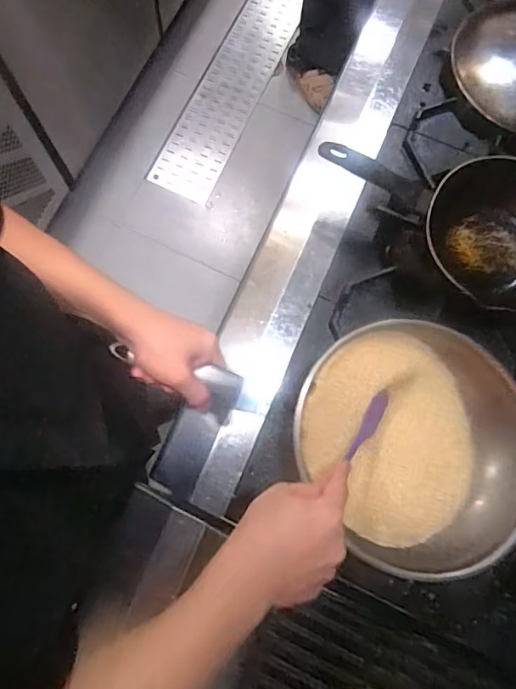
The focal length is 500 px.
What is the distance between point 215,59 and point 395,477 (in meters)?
1.530

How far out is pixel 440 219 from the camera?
730mm

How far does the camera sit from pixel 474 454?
611 mm

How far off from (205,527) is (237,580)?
7.64 inches

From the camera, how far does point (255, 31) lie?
1610 millimetres

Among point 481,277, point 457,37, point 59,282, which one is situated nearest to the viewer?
point 59,282

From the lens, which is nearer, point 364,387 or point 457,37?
point 364,387

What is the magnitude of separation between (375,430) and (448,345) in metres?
0.131

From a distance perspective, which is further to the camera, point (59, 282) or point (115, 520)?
point (115, 520)

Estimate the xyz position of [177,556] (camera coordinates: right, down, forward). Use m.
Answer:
(-0.094, 0.228, 0.602)

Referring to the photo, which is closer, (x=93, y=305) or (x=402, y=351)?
(x=93, y=305)

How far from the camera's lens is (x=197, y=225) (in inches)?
58.89

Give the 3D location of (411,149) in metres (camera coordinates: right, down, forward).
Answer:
(0.224, -0.292, 0.709)

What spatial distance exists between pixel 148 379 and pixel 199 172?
1180 mm

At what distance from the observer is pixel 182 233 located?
148.5 centimetres

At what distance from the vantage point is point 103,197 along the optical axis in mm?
1468

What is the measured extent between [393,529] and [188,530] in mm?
228

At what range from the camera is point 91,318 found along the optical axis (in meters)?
0.487

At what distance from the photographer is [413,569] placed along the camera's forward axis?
56.8 centimetres

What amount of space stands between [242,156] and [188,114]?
233 mm

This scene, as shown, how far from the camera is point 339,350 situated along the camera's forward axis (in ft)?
1.922

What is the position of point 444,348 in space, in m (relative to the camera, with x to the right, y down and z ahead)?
(0.216, -0.003, 0.609)

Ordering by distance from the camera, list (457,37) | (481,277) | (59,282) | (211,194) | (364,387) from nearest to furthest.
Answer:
(59,282) → (364,387) → (481,277) → (457,37) → (211,194)
